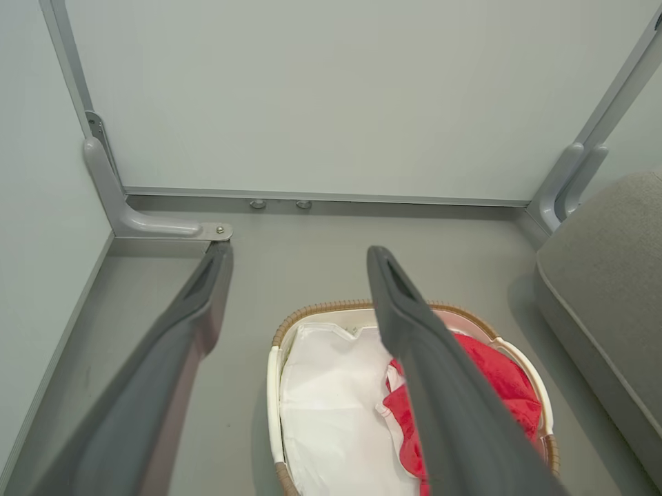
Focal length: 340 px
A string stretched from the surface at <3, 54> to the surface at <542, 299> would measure 81.7 cm.
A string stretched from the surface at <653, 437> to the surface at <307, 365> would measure 44.6 cm.
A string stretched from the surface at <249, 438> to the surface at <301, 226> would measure 44.3 cm.
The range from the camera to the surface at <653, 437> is 45.3 cm.
